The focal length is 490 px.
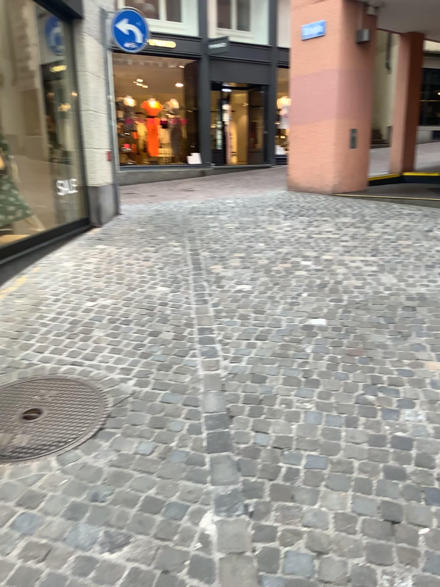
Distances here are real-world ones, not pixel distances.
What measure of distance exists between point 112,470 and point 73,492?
0.19 m

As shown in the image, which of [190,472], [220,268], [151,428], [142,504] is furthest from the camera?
[220,268]

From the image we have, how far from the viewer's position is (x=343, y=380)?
2.67 m

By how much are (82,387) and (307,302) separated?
1.82m

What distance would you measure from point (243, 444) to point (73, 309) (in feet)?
6.40

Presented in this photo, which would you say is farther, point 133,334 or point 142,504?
point 133,334

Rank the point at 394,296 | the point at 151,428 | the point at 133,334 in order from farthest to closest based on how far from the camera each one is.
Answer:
the point at 394,296, the point at 133,334, the point at 151,428

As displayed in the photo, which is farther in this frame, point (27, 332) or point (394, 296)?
point (394, 296)

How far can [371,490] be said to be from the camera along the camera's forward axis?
1.91m

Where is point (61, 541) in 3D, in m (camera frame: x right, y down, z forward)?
(-0.55, 0.90, 1.72)

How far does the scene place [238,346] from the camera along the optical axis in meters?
3.13

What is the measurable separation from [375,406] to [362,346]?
0.65 metres

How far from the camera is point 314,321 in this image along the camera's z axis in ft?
11.2

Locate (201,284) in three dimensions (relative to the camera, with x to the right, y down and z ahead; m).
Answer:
(-0.15, -0.02, 4.21)

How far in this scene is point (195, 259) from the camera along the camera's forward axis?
4.88 metres

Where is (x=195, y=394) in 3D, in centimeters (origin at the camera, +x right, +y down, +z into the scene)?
(-13, 58, 262)

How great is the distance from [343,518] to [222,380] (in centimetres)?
109

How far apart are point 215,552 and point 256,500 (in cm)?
29

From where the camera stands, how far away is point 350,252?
15.8 feet

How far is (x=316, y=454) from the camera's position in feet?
6.98

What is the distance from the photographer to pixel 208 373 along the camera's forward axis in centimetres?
282

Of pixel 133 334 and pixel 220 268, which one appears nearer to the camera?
pixel 133 334

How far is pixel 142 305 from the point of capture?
148 inches
